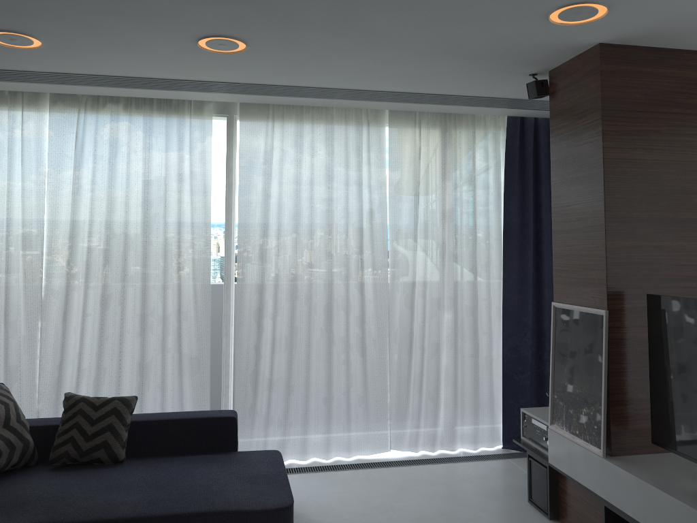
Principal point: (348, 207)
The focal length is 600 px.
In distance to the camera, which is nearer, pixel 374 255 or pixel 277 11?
pixel 277 11

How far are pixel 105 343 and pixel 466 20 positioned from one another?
10.3 ft

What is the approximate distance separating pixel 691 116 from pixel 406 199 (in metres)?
2.03

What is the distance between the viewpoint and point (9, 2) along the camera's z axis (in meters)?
2.58

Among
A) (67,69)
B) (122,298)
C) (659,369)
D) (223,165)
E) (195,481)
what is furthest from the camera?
(223,165)

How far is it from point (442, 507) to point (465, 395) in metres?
1.15

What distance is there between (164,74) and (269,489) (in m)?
2.41

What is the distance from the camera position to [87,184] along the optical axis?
420 cm

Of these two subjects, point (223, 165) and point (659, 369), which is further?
point (223, 165)

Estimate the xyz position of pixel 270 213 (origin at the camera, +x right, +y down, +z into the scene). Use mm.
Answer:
(-564, 41, 4350)

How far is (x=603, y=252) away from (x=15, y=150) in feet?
12.3

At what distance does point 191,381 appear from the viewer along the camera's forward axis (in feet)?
13.8

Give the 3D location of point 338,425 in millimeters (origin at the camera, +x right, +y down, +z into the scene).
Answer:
(-72, 1581, 4359)

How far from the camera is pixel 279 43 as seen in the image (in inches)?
122

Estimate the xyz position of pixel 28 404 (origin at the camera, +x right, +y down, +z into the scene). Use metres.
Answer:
(-2.13, 1.31, 3.99)

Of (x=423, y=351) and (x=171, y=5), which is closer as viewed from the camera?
(x=171, y=5)

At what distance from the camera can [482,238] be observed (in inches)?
184

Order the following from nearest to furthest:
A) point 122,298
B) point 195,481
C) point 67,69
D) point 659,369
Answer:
point 659,369 → point 195,481 → point 67,69 → point 122,298

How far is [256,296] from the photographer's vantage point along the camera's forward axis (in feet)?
14.0

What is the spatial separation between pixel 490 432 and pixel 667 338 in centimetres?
214

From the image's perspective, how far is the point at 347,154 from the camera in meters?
4.47

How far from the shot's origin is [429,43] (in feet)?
10.1

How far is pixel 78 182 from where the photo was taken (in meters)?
4.10
